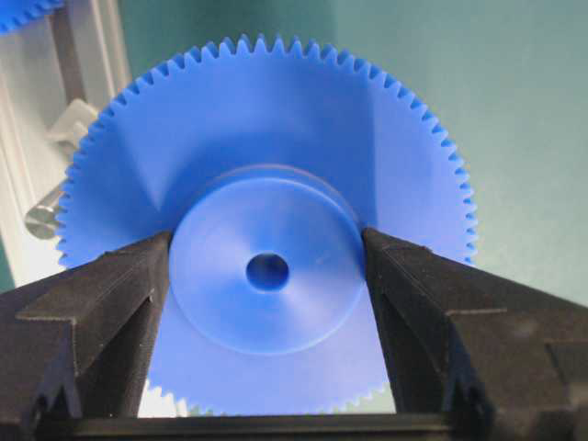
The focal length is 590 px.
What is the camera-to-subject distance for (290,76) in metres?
0.151

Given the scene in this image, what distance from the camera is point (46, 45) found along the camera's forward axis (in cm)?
24.7

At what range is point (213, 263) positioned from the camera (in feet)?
0.497

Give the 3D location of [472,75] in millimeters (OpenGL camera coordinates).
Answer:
(84, 63, -260)

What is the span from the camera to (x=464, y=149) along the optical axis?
27.3cm

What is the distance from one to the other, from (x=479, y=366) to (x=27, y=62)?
0.761 ft

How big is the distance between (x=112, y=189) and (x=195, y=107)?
3.2 centimetres

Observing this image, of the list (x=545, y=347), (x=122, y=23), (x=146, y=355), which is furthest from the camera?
(x=122, y=23)

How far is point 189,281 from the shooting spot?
15.3cm

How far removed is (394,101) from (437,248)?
0.150ft

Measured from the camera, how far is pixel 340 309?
0.155 metres

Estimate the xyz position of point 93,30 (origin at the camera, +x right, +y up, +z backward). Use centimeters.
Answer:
(-7.9, 7.7, -24.2)

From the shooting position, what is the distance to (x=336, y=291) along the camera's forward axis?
15.4 cm

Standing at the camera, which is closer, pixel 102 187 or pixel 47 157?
pixel 102 187

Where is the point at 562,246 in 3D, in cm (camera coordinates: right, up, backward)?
(14.0, -1.5, -29.2)

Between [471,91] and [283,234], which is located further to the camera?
[471,91]

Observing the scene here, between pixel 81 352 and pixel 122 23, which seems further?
pixel 122 23

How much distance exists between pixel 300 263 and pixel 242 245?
16 millimetres

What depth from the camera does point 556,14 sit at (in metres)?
0.250

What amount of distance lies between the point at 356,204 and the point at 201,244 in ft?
0.143

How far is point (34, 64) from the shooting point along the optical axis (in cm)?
25.0

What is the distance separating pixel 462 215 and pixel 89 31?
0.170 meters

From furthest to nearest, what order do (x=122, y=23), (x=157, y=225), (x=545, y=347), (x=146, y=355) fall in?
(x=122, y=23) → (x=157, y=225) → (x=146, y=355) → (x=545, y=347)
